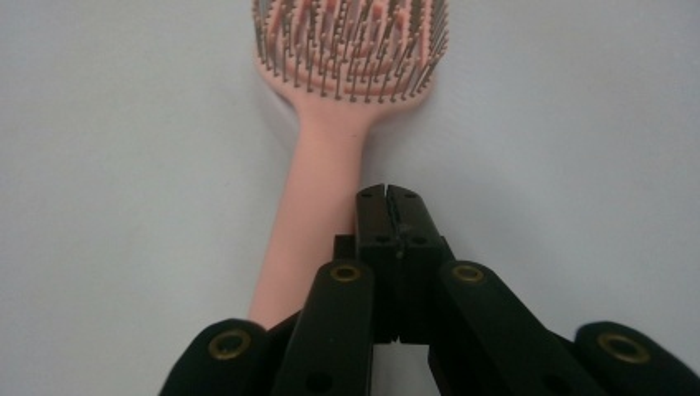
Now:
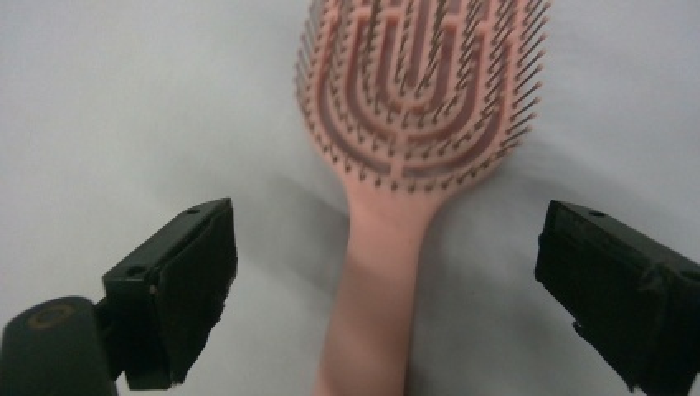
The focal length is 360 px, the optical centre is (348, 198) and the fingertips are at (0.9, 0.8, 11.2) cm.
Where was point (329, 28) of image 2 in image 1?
[281, 1]
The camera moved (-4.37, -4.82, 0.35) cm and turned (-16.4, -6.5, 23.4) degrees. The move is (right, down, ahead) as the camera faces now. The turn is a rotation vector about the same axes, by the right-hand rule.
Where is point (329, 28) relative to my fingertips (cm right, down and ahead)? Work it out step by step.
Match in image 1: (281, 1)
Lens distortion: small
Corrected for the turn = (281, 1) rotated by (16.4, 6.5, -23.4) degrees = (203, -103)
Shift in y = -103 - 28 = -131 px
Pixels from centre = -103 - 198 = -301 px
Depth = (focal length * move down - pixels from centre * move ahead) / shift = (360 * (-4.82) - (-301) * 0.35) / (-131) = (-1735.2 - (-105.35)) / (-131) = -1629.85 / (-131) = 12.4 cm
Right of the camera = (x - centre x) * depth / focal length = (329 - 348) * 12.4 / 360 = -0.7 cm
Down from the camera = (y - centre y) * depth / focal length = (28 - 198) * 12.4 / 360 = -5.9 cm
Offset = (right, down, depth) - fingertips = (-0.7, -5.9, 12.4) - (0.9, 0.8, 11.2) = (-1.6, -6.7, 1.2) cm
Between the fingers? no
